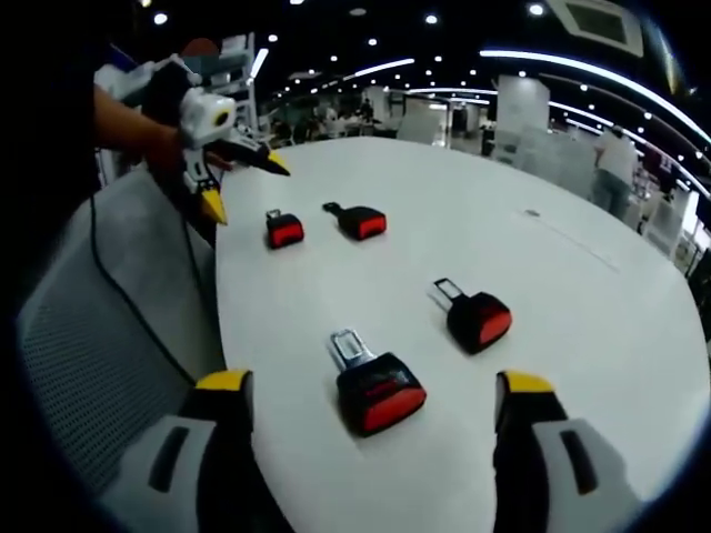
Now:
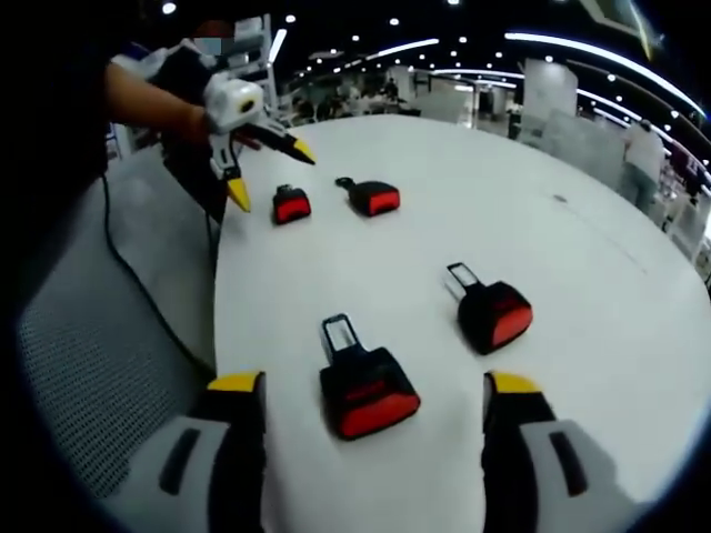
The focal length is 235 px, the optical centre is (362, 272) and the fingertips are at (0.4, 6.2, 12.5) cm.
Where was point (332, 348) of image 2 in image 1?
[343, 357]
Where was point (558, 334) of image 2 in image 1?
[536, 334]
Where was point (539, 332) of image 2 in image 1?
[520, 334]
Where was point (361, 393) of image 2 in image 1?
[374, 393]
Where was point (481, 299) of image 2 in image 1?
[467, 308]
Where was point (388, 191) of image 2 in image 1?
[375, 216]
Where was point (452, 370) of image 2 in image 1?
[448, 368]
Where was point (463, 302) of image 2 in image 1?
[451, 312]
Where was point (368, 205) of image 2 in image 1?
[357, 230]
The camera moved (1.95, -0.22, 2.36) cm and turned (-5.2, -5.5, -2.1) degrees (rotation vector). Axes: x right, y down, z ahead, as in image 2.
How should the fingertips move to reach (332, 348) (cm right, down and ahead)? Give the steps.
Same point in image 1: (343, 357)
Lens distortion: small
Without the rotation = (343, 357) rotated by (5.2, 5.5, 2.1) degrees = (363, 333)
Disparity in x = 363 - 332 = 31 px
Pixels from centre = 363 - 362 = 1 px
Depth = (focal length * move right - pixels from centre * move ahead) / disparity = (235 * 1.95 - 1 * 2.36) / 31 = (458.25 - 2.36) / 31 = 455.89 / 31 = 14.7 cm
Right of the camera = (x - centre x) * depth / focal length = (332 - 362) * 14.7 / 235 = -1.9 cm
Down from the camera = (y - centre y) * depth / focal length = (348 - 272) * 14.7 / 235 = 4.8 cm
From the fingertips = (right, down, depth) - fingertips = (-1.9, 4.8, 14.7) - (0.4, 6.2, 12.5) = (-2.3, -1.4, 2.2) cm
Would closing now pinch that exact spot? no
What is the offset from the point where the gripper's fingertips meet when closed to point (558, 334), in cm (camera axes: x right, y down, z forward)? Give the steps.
Same point in image 1: (536, 334)
Lens distortion: large, but it has little effect on this depth
Without the rotation = (536, 334) rotated by (5.2, 5.5, 2.1) degrees = (567, 323)
Disparity in y = 323 - 334 = -11 px
Pixels from centre = 323 - 272 = 51 px
Depth = (focal length * move down - pixels from centre * move ahead) / disparity = (235 * (-0.22) - 51 * 2.36) / (-11) = (-51.7 - 120.36) / (-11) = -172.06 / (-11) = 15.6 cm
Right of the camera: about 18.2 cm
Down from the camera: about 5.8 cm
From the fingertips = (right, down, depth) - fingertips = (18.2, 5.8, 15.6) - (0.4, 6.2, 12.5) = (17.8, -0.4, 3.1) cm
Would closing now pinch that exact spot? no
